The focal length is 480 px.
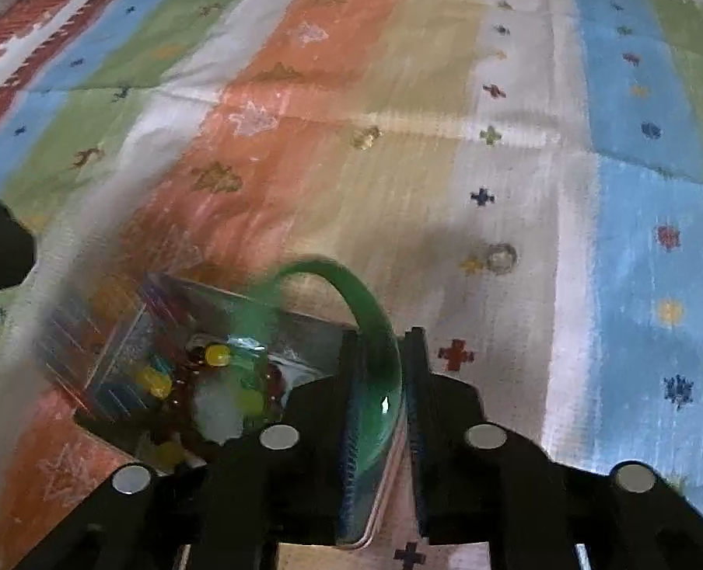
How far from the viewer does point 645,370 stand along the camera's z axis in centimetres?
24.1

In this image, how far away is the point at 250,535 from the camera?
0.060m

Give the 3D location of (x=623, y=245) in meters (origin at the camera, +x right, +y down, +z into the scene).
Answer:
(0.181, -0.023, 0.283)

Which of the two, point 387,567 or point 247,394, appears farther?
point 247,394

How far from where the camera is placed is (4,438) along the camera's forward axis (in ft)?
0.765

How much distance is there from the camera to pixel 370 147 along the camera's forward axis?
34.4 cm

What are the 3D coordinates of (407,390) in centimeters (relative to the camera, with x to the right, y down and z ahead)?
(1.1, 2.2, 9.6)

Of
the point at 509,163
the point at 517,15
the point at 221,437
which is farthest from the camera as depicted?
the point at 517,15

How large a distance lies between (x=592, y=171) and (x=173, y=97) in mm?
357

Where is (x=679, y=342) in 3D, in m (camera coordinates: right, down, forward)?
(0.203, 0.042, 0.248)

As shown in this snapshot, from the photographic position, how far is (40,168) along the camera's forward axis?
362 millimetres

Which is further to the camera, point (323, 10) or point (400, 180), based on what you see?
point (323, 10)

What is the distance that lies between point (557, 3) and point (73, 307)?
0.557 meters

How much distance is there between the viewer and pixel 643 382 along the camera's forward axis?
238 millimetres

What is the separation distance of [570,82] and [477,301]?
0.787 feet

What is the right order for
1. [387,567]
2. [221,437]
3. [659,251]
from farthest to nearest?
[659,251] → [221,437] → [387,567]

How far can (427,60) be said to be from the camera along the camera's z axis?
15.33 inches

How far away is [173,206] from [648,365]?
0.330 meters

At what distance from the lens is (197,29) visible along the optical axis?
447 millimetres

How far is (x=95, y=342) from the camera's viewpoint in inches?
10.56

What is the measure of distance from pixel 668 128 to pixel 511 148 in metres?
0.161

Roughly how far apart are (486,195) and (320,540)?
28.0 centimetres

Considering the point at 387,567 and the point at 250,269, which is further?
the point at 250,269
